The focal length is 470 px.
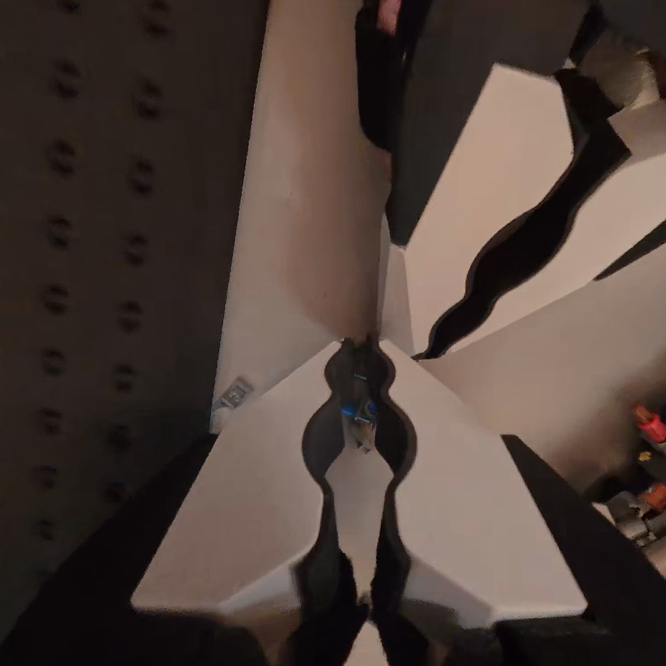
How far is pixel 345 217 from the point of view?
172mm

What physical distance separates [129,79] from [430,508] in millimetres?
148

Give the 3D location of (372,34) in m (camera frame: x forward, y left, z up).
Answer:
(0.108, -0.009, 0.062)

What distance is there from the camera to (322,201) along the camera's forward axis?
172 mm

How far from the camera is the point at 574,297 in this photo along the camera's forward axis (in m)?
0.17

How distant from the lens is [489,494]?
0.08 meters

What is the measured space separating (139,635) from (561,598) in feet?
0.18

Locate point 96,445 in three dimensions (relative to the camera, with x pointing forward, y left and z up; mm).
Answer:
(169, 83, -41)

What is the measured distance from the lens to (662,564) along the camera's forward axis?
134 millimetres

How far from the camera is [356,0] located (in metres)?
0.16

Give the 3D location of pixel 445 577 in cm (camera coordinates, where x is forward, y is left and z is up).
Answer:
(6.2, -1.6, -3.5)

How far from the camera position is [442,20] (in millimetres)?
75

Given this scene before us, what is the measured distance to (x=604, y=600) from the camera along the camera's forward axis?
58 mm

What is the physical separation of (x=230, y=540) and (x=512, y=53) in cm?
8.9

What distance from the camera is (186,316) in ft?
0.54
